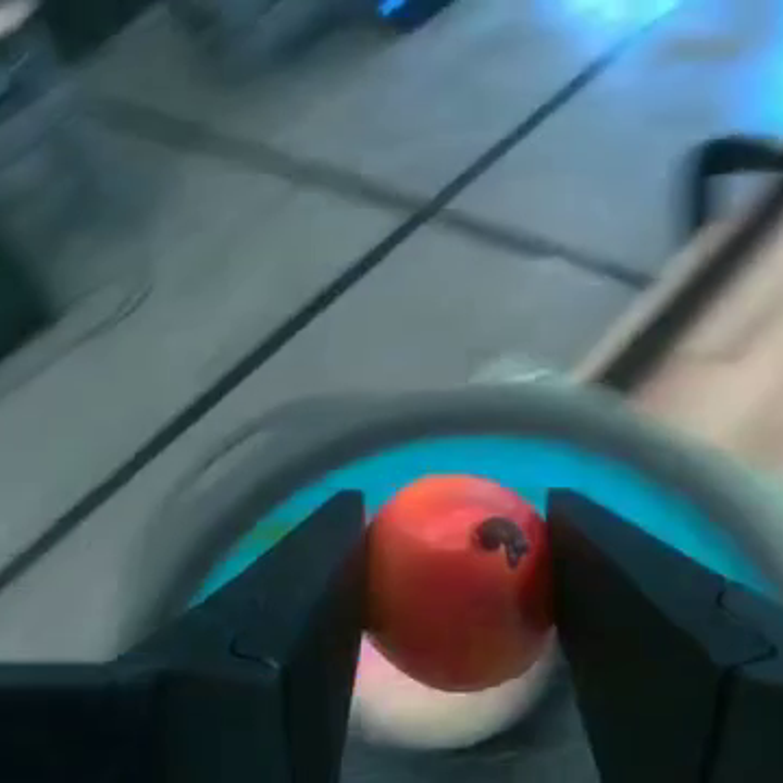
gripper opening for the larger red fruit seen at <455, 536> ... 2.4 cm
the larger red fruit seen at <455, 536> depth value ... 9.1 cm
